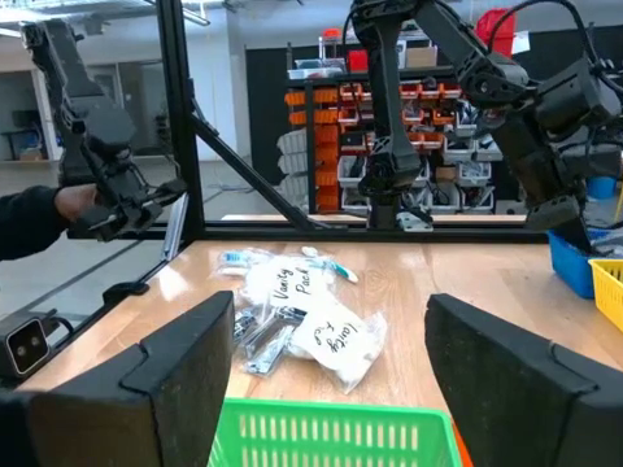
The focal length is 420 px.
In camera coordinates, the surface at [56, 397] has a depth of 36 mm.
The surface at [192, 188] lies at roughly 758 mm from the camera.
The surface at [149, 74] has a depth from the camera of 4214 mm.
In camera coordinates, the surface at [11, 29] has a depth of 3941 mm.
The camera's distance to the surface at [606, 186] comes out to 3704 mm.
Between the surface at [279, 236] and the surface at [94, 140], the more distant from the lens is the surface at [279, 236].
